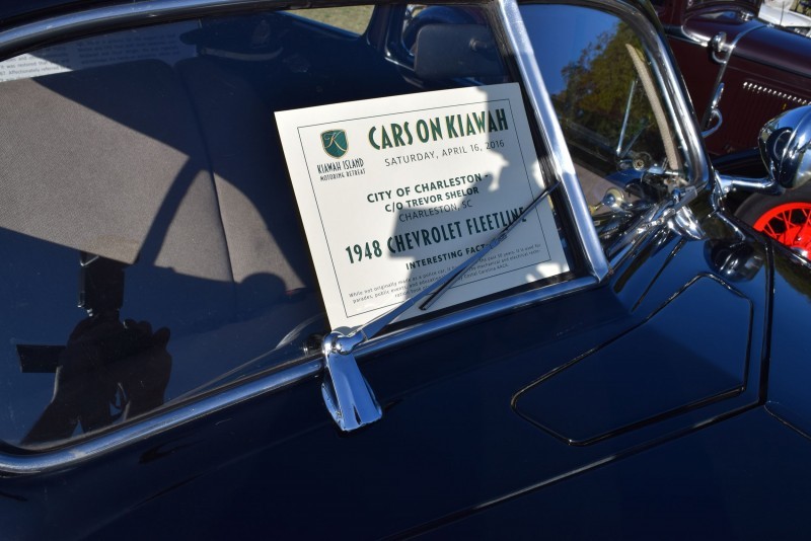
the white paper placard at (418, 197) est. width: 9.8 inches
the wiper arm at (342, 348) tip-to-tip length: 11.1 inches
d(the white paper placard at (418, 197), the wiper arm at (342, 348)): 7.4 inches
